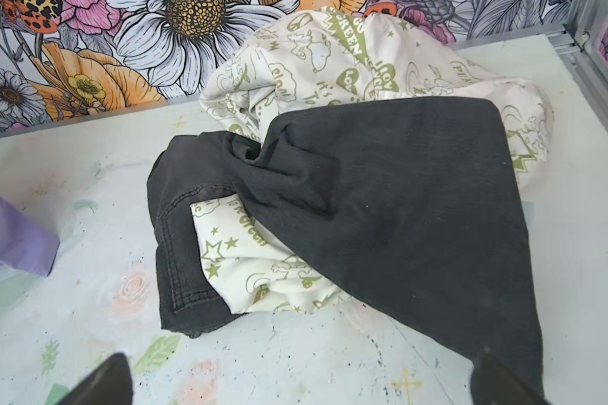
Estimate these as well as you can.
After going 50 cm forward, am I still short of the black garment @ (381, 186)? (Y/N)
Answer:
N
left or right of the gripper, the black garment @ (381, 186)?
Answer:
Right
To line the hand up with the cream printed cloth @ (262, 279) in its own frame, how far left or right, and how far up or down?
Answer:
Left: 2.9 cm, down: 12.6 cm
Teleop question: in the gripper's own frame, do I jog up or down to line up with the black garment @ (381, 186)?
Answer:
Down
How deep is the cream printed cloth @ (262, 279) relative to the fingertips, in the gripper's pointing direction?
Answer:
16.8 cm
